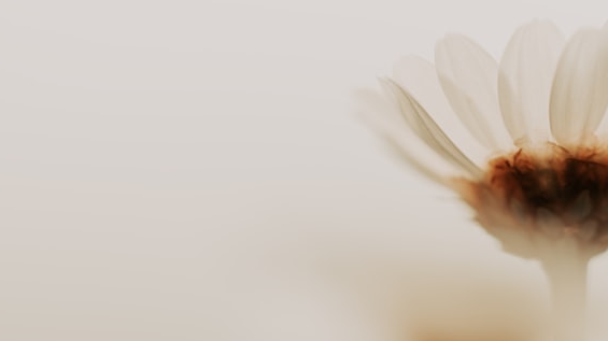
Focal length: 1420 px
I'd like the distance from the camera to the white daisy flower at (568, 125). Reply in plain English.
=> Around 12.5 cm.
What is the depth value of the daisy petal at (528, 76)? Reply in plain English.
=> Maybe 12.7 cm.
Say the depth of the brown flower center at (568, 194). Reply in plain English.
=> About 12.5 cm from the camera.
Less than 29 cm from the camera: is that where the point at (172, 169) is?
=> yes
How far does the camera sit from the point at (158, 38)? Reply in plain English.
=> 19.4 cm or so.
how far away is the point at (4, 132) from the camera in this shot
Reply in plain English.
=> Close to 18.5 cm.
